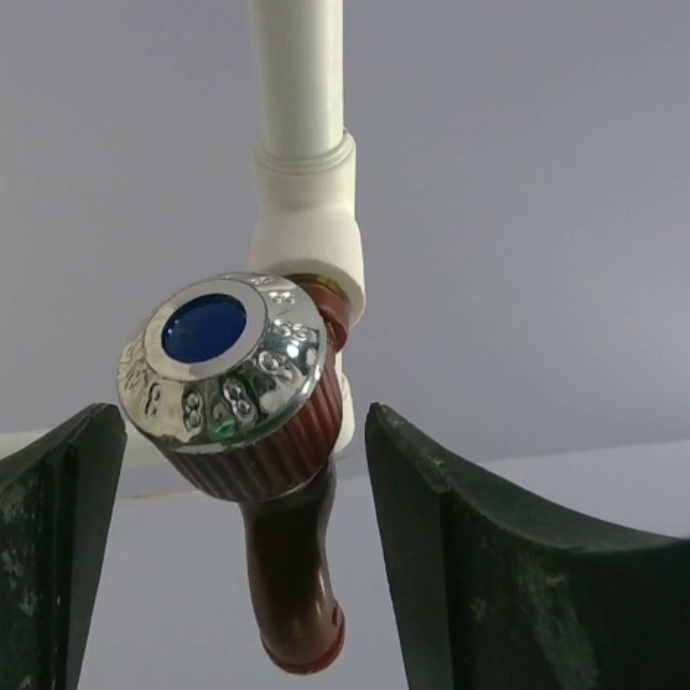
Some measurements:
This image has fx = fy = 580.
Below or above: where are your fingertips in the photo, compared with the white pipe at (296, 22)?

below

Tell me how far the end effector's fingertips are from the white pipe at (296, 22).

around 4.0 inches

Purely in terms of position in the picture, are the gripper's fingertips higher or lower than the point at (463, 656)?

higher

